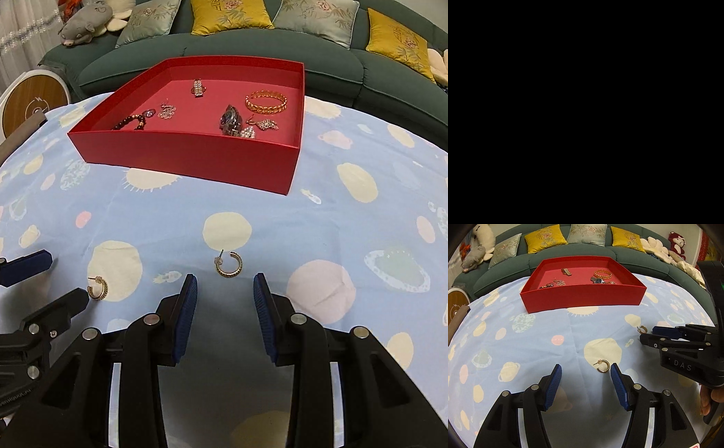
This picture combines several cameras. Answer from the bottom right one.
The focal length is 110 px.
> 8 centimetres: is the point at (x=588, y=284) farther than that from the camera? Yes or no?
yes
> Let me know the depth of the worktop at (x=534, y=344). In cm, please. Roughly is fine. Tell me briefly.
The distance between the lens and the worktop at (x=534, y=344) is 15 centimetres.
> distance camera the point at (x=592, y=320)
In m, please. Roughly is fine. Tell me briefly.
The point at (x=592, y=320) lies at roughly 0.18 metres from the camera.
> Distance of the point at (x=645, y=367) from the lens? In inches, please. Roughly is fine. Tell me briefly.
The z-distance from the camera to the point at (x=645, y=367) is 5 inches.
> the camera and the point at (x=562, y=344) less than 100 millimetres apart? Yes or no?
no
